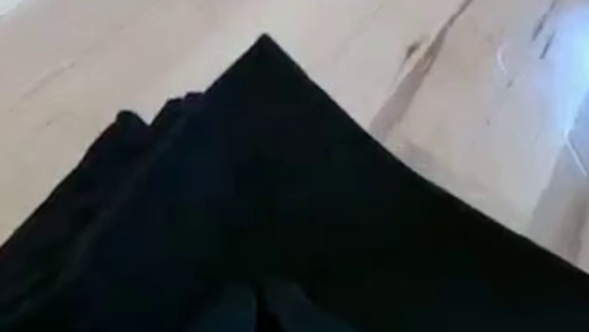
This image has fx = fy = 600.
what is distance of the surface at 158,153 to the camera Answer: Approximately 12.5 centimeters.
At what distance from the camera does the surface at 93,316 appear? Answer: Approximately 10.2 centimeters.
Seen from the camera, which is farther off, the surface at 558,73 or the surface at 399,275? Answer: The surface at 558,73.
